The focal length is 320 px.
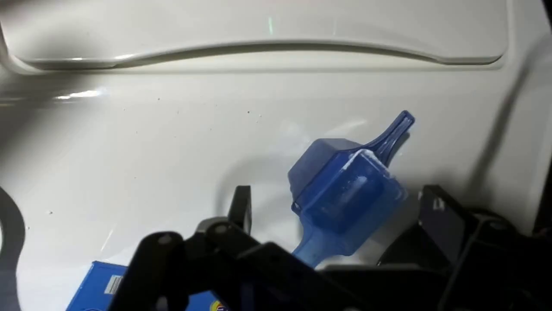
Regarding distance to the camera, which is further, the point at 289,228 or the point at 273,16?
the point at 289,228

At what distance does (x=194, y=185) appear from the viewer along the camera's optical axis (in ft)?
1.047

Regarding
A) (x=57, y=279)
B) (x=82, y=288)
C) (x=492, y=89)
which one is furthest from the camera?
(x=492, y=89)

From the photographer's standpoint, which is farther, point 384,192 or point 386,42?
point 386,42

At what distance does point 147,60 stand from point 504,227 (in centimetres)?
29.7

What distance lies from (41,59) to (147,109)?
0.100m

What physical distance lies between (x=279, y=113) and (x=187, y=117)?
0.088 metres

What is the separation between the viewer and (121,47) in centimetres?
29.0

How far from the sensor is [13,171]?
0.284m

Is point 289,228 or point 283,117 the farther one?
point 289,228

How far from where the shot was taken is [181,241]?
10.8 centimetres

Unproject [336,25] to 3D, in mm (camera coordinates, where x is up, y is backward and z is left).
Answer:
(136, -325, -60)

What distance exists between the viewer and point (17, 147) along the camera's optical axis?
0.279 m

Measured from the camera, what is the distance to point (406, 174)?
0.366 metres

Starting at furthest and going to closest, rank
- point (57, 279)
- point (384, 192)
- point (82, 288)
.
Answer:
point (57, 279) > point (82, 288) > point (384, 192)

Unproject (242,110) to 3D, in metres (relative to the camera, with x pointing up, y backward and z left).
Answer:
(0.046, -0.307, 0.035)

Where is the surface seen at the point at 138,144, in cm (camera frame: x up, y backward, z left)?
(1.3, -29.6, 13.1)

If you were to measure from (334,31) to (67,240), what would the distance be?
1.107ft

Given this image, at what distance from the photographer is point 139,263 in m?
0.096

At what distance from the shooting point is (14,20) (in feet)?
0.924

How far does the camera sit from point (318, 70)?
31.6cm

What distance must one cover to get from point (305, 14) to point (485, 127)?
0.245m

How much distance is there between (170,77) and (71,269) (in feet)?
0.716
